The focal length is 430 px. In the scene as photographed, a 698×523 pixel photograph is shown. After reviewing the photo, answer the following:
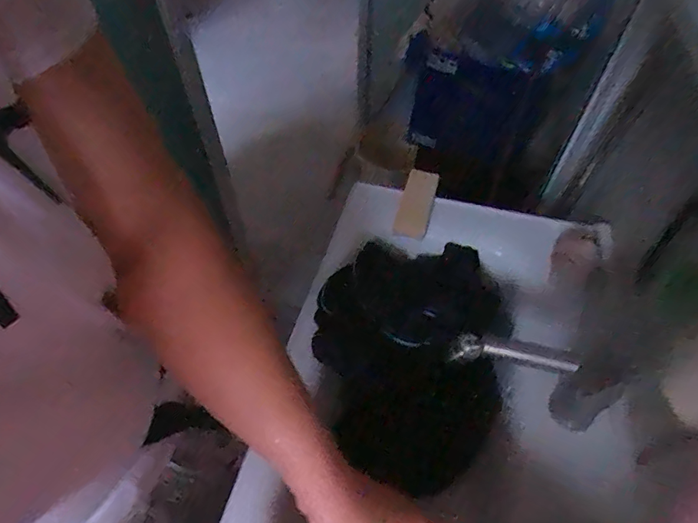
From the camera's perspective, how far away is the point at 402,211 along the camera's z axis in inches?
26.20

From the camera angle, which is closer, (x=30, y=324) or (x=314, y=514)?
(x=30, y=324)

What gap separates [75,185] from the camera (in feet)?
0.735

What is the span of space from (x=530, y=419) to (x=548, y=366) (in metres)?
0.124

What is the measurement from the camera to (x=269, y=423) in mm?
299

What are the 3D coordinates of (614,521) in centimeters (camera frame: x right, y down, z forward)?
(28.3, 27.7, 46.1)

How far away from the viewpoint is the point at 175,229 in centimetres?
27.7

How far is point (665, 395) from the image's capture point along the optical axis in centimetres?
44.2

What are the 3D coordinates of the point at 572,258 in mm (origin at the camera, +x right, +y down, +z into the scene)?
(295, -4, 572)

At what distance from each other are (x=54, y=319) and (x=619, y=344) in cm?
53.9

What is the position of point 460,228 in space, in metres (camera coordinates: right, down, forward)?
(0.169, -0.051, 0.658)

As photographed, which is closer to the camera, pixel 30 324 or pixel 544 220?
pixel 30 324

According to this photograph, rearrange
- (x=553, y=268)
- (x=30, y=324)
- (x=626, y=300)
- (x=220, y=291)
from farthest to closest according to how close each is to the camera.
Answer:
(x=553, y=268) → (x=626, y=300) → (x=220, y=291) → (x=30, y=324)

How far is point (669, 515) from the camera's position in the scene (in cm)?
43.7

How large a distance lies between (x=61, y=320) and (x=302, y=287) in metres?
0.355

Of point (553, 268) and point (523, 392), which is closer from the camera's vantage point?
point (523, 392)

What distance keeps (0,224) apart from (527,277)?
0.575 m

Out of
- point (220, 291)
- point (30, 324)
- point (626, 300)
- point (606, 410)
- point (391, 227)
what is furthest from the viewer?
point (391, 227)

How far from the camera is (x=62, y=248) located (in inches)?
8.42

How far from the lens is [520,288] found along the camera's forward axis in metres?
0.600

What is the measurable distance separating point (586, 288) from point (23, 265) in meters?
0.574

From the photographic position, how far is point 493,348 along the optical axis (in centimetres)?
43.2

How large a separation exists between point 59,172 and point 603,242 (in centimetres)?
58.3
